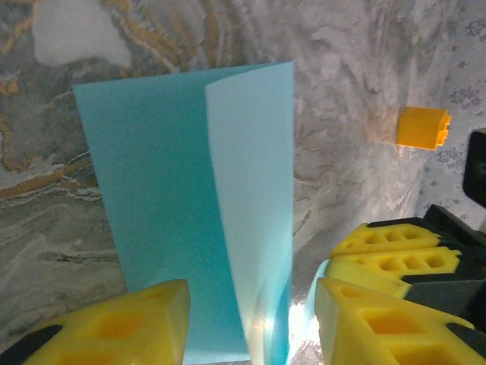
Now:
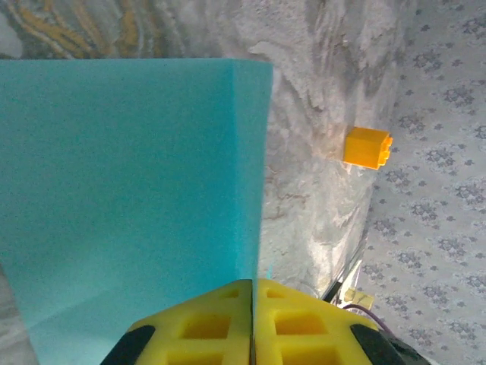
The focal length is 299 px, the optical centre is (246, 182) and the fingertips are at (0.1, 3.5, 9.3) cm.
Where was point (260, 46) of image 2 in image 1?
[322, 32]
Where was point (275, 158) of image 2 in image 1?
[334, 145]
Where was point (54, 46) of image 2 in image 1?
[153, 52]
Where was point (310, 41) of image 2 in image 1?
[366, 21]
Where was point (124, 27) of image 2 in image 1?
[207, 27]
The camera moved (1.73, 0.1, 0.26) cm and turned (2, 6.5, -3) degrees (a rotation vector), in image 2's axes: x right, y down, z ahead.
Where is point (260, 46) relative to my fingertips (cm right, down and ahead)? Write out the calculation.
Match in image 1: (322, 32)
Lens distortion: small
With the camera's turn undone = (322, 32) rotated by (-2, -6.5, 3) degrees = (293, 51)
Disparity in x = 293 - 260 = 33 px
Pixels from centre = 293 - 246 = 47 px
Depth = (focal length · move right - pixels from centre · move ahead) / disparity = (299 · 1.73 - 47 · 0.26) / 33 = (517.27 - 12.22) / 33 = 505.05 / 33 = 15.3 cm
Right of the camera = (x - centre x) · depth / focal length = (260 - 246) · 15.3 / 299 = 0.7 cm
Down from the camera = (y - centre y) · depth / focal length = (46 - 182) · 15.3 / 299 = -7.0 cm
Offset = (right, down, depth) - fingertips = (0.7, -7.0, 15.3) - (0.1, 3.5, 9.3) = (0.6, -10.5, 6.0) cm
Would the fingertips close on that exact spot? no
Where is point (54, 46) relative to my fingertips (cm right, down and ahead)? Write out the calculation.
Match in image 1: (153, 52)
Lens distortion: small
With the camera's turn undone = (153, 52) rotated by (-2, -6.5, 3) degrees = (123, 53)
Disparity in x = 123 - 54 = 69 px
Pixels from centre = 123 - 246 = -123 px
Depth = (focal length · move right - pixels from centre · move ahead) / disparity = (299 · 1.73 - (-123) · 0.26) / 69 = (517.27 - (-31.98)) / 69 = 549.25 / 69 = 8.0 cm
Right of the camera = (x - centre x) · depth / focal length = (54 - 246) · 8.0 / 299 = -5.1 cm
Down from the camera = (y - centre y) · depth / focal length = (46 - 182) · 8.0 / 299 = -3.6 cm
Offset = (right, down, depth) - fingertips = (-5.1, -3.6, 8.0) - (0.1, 3.5, 9.3) = (-5.2, -7.1, -1.3) cm
Would the fingertips close on that exact spot? no
